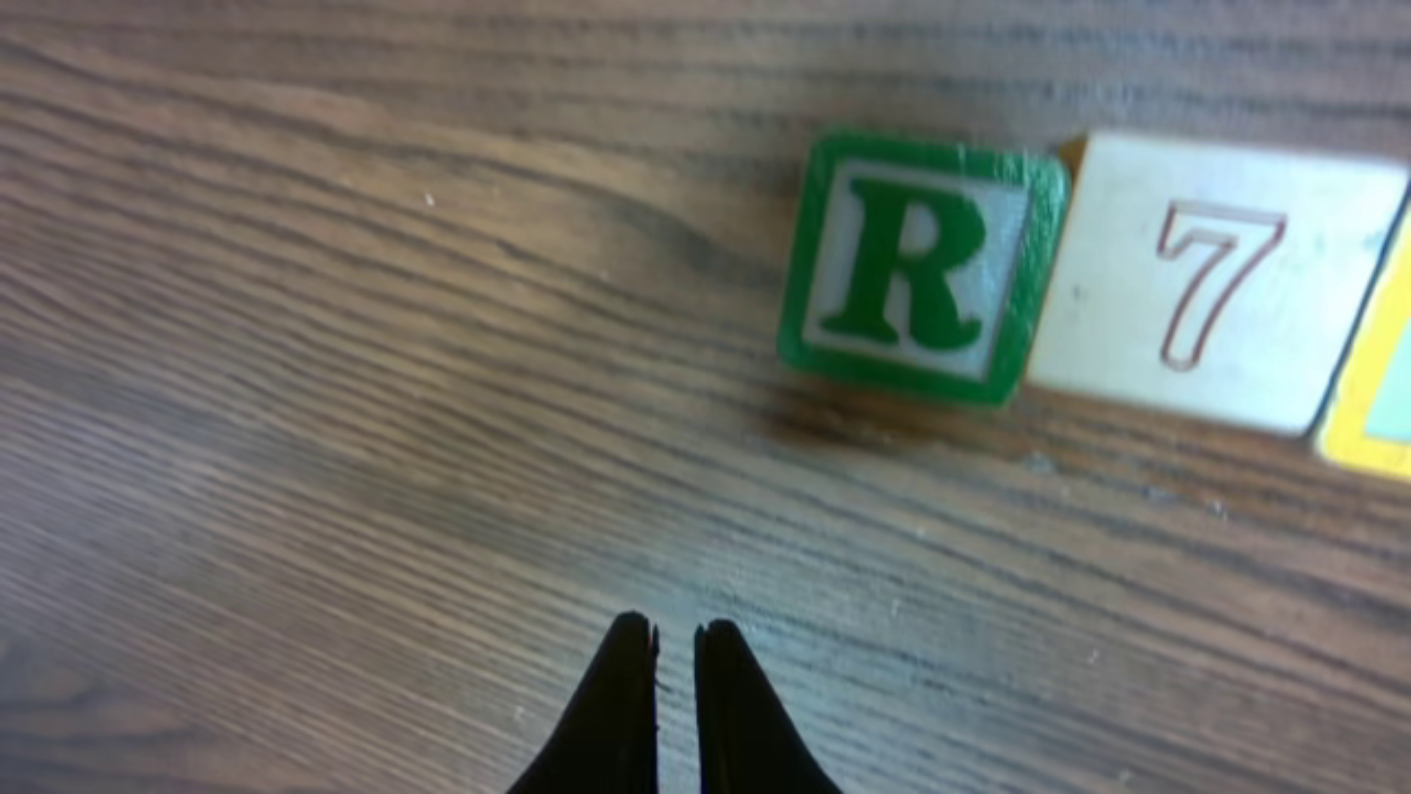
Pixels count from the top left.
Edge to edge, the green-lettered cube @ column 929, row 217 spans 2.9 centimetres.
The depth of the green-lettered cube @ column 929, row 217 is 8.4 centimetres.
